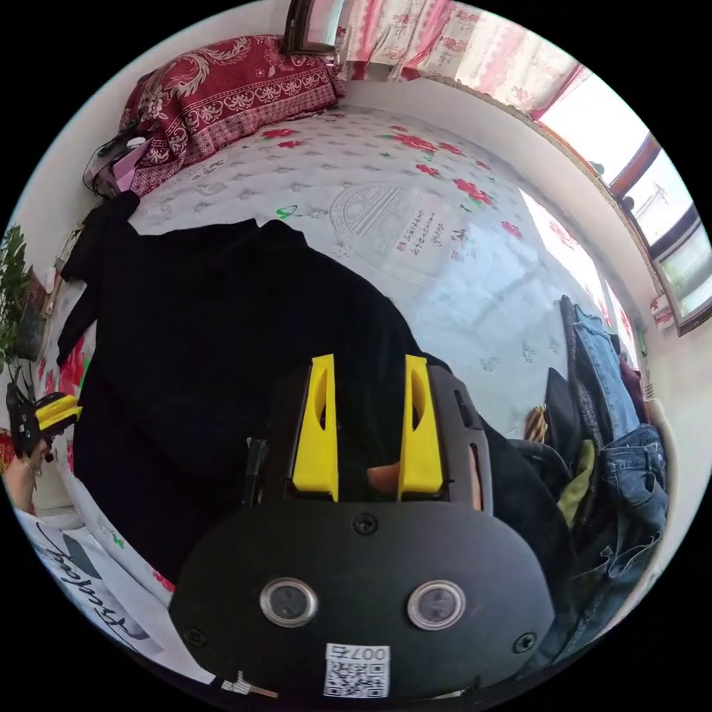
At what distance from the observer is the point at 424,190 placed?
42.0cm

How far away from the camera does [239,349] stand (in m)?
0.230

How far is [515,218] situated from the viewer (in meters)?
0.485

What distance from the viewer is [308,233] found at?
0.320 metres

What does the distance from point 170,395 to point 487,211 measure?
84.1 centimetres

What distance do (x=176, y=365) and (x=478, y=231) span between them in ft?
2.158

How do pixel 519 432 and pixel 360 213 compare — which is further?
pixel 360 213

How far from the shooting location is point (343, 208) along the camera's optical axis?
351mm

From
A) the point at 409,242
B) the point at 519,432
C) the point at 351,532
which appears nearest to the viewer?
the point at 351,532

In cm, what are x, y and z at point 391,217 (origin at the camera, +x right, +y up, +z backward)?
(7.0, 30.3, -36.2)

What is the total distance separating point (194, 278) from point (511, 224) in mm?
827

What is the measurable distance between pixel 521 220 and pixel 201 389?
0.981 m

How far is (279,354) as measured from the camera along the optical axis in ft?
0.762

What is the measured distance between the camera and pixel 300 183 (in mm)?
363

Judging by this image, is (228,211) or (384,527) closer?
(384,527)

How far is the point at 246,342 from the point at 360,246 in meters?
0.243

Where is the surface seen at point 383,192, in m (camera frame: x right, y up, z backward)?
(0.059, 0.405, -0.387)

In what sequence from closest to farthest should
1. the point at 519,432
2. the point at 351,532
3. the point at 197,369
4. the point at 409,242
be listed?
the point at 351,532 < the point at 197,369 < the point at 519,432 < the point at 409,242

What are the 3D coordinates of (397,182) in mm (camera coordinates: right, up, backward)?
(104, 474, -412)

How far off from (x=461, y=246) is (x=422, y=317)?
228mm

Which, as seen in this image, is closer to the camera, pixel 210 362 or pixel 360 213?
pixel 210 362

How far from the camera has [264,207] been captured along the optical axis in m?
0.329

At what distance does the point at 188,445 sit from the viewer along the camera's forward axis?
0.631 ft
